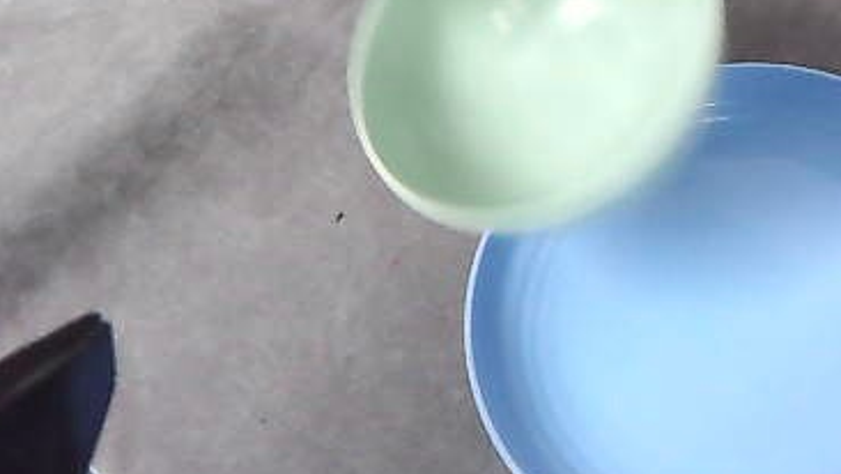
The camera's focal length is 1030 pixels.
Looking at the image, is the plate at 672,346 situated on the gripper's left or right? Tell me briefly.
The lateral correction needed for the plate at 672,346 is to the right.

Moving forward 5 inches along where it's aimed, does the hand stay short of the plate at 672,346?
Yes

